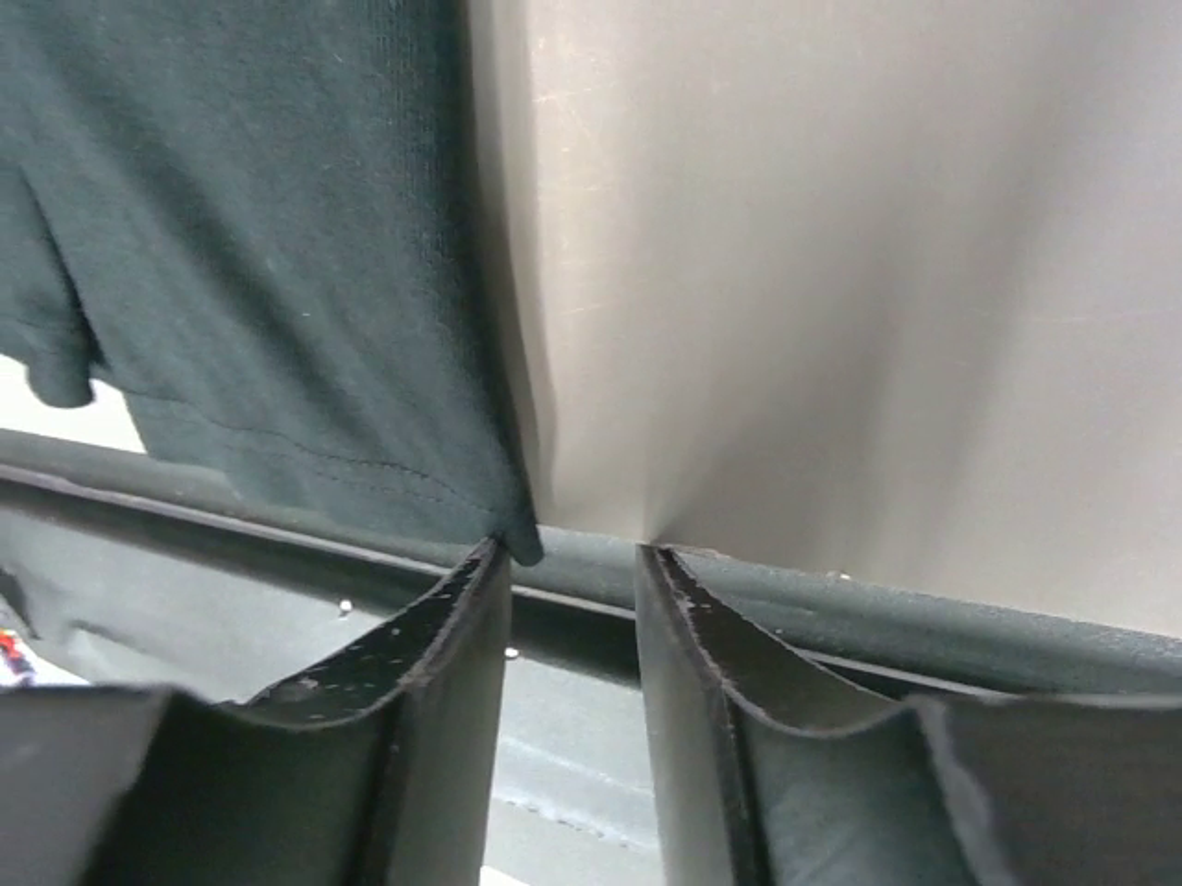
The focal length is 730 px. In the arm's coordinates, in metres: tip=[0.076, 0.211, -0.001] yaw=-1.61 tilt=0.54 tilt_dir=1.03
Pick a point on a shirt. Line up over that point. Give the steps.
Shirt: pixel (259, 242)
Spot straight below the gripper: (572, 547)
Error right in the image ≈ -0.053 m
Error up in the image ≈ 0.059 m
Image right, in the arm's axes = (cos(yaw), sin(yaw)) = (cos(-1.61), sin(-1.61)) = (-0.039, -0.999)
Image up, in the arm's axes = (-sin(yaw), cos(yaw)) = (0.999, -0.039)
Move = error right * image right + error up * image up = -0.053 * (-0.039, -0.999) + 0.059 * (0.999, -0.039) = (0.061, 0.051) m
Target = tip + move = (0.076, 0.211) + (0.061, 0.051) = (0.137, 0.262) m
Length of the move = sqrt(0.061^2 + 0.051^2) = 0.080 m
Lined up before the move (within 0.02 m)? 0.080 >= 0.02, so no
